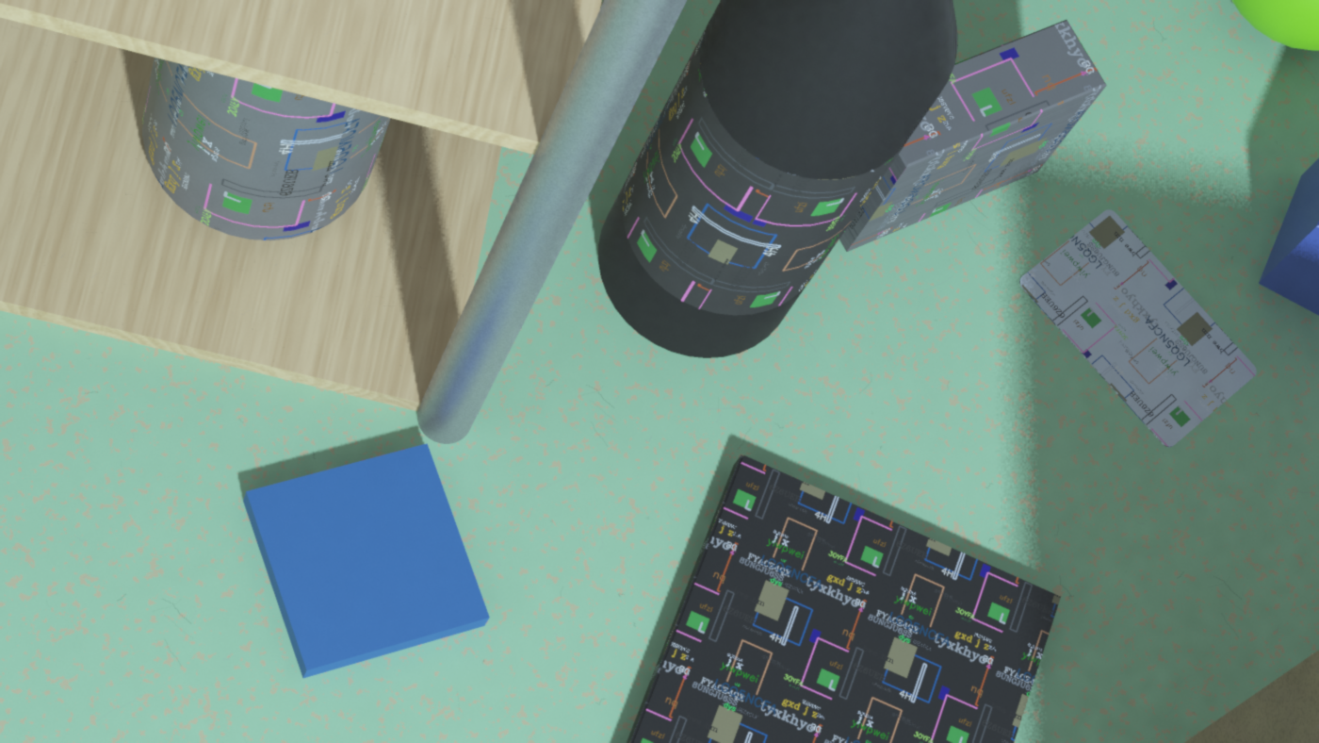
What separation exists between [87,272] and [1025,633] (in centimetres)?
35.7

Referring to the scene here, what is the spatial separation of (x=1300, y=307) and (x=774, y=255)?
26.1cm

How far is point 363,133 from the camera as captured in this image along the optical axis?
1022 millimetres

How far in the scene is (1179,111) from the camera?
3.961 ft

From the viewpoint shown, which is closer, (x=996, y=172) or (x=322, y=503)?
(x=322, y=503)

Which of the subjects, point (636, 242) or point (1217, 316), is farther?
point (1217, 316)

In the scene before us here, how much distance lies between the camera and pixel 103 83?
3.573 feet

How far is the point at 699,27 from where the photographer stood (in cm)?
116.8

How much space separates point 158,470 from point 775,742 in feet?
0.765

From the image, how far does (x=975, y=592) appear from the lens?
1.092 meters

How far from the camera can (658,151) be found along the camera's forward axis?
40.78 inches

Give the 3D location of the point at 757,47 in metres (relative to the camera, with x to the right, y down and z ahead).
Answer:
(0.031, -0.101, 0.943)

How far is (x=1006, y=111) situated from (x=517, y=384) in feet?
0.664

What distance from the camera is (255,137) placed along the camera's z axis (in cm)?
100.3

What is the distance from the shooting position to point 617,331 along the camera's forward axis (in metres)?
1.110

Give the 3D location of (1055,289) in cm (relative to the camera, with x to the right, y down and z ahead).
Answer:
(15.2, -3.1, 116.1)
